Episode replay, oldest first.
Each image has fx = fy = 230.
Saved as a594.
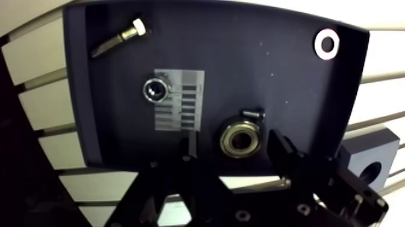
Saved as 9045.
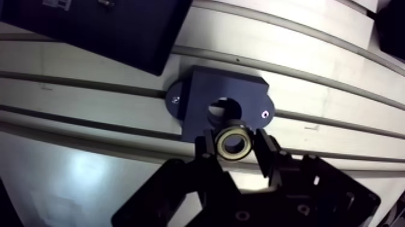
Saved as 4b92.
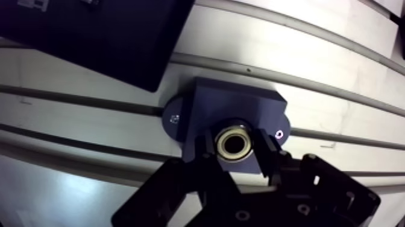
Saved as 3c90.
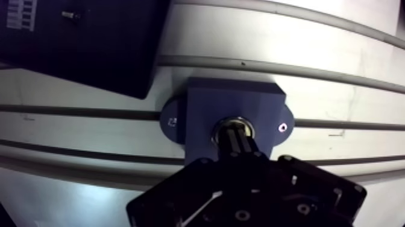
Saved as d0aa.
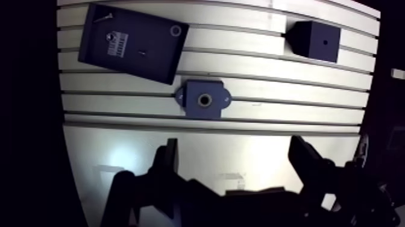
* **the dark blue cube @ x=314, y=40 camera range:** 38.4 centimetres
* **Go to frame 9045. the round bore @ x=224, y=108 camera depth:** 24.7 centimetres
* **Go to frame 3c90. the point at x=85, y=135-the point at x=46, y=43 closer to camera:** The point at x=46, y=43
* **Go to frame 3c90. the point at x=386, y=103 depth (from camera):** 19.4 centimetres
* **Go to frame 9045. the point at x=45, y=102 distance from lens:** 24.3 centimetres
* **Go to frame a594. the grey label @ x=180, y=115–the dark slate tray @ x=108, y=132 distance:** 6.1 centimetres
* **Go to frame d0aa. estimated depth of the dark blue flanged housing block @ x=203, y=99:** 48.1 centimetres
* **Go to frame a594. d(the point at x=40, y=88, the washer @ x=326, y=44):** 24.2 centimetres
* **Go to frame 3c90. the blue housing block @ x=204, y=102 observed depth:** 16.8 centimetres
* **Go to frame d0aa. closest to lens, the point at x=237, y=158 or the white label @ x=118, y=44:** The white label @ x=118, y=44
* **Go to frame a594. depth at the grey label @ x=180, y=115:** 17.8 centimetres
